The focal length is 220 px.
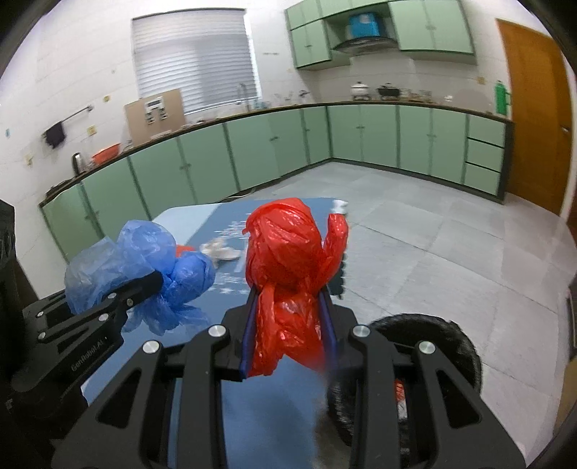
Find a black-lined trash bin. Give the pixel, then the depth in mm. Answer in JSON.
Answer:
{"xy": [456, 347], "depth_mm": 343}

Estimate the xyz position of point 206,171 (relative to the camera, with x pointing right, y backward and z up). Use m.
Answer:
(-0.711, -1.725, 0.551)

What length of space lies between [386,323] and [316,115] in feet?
7.917

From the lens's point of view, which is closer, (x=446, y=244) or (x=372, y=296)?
(x=372, y=296)

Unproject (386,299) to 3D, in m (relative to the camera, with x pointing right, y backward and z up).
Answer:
(0.402, -0.838, -0.266)

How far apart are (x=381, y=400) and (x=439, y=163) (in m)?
2.217

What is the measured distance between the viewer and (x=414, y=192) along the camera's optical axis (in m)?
1.623

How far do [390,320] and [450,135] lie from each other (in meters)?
1.866

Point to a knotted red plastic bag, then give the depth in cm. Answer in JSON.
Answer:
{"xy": [284, 252], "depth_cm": 9.6}

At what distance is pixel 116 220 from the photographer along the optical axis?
4.256 feet

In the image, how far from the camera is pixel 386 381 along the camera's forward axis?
0.049 m

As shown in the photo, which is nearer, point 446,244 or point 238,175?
point 446,244

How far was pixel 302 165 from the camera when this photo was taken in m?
2.378

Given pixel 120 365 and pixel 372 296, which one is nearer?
pixel 120 365

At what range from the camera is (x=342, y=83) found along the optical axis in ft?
7.944

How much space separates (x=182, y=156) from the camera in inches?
60.63

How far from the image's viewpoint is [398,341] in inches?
17.65

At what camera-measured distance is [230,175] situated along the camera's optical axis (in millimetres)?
1888

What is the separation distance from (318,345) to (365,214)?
1.453 meters
